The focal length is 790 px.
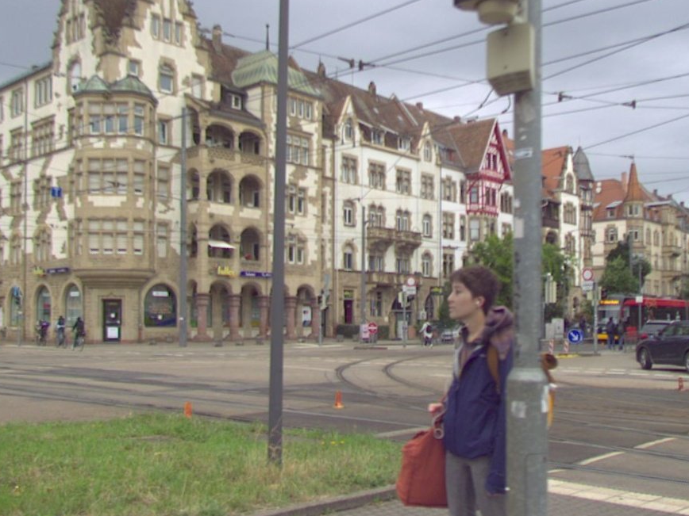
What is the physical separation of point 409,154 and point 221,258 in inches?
907

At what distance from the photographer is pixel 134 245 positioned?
4947 centimetres

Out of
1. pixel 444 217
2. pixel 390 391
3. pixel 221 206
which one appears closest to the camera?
pixel 390 391

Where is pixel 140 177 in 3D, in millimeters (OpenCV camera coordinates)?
(-12668, -4835, 49950)

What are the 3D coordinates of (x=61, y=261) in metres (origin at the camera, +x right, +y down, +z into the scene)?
(-18.64, 0.29, 52.98)

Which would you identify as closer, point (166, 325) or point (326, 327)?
point (166, 325)

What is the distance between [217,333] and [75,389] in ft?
119

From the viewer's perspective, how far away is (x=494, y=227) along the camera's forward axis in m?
78.9

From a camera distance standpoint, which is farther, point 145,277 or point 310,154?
point 310,154

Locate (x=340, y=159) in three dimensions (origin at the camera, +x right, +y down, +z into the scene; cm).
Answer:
(-30, -766, 6415)

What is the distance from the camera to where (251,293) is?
56.8 metres

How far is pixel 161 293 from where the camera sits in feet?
179

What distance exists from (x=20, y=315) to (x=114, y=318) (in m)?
5.94

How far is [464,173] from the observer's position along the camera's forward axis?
77.0 meters

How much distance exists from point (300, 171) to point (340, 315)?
12150 mm

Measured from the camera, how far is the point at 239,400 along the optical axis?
1535 centimetres

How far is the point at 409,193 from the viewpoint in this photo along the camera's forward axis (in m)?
70.8

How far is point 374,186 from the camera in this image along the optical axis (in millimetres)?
67412

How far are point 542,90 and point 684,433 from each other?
9.37 meters

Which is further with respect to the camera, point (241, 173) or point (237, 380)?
point (241, 173)

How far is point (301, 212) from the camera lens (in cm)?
5843

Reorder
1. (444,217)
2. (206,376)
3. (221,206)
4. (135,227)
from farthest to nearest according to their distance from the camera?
(444,217) → (221,206) → (135,227) → (206,376)

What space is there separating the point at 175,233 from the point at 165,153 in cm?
508
